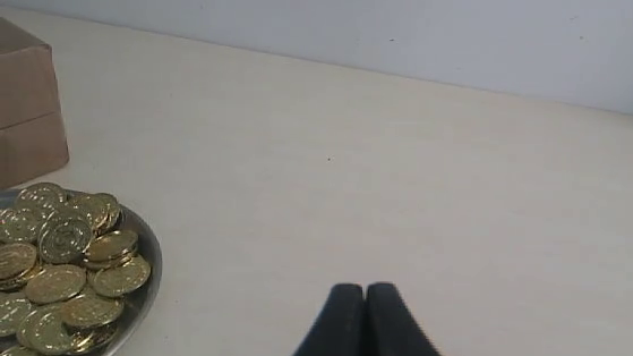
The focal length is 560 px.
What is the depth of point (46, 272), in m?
0.345
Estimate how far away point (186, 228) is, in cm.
40.4
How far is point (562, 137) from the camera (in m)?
0.563
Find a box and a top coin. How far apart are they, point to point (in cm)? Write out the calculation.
Box: pixel (34, 147), depth ~ 43.0 cm
Top coin: pixel (41, 195), depth ~ 39.8 cm
Offset in the image plane ~ 4.2 cm
Depth offset = 43.0 - 39.8 = 3.2 cm
Distance = sqrt(offset in the image plane**2 + depth offset**2) = sqrt(4.2**2 + 3.2**2) = 5.3 cm
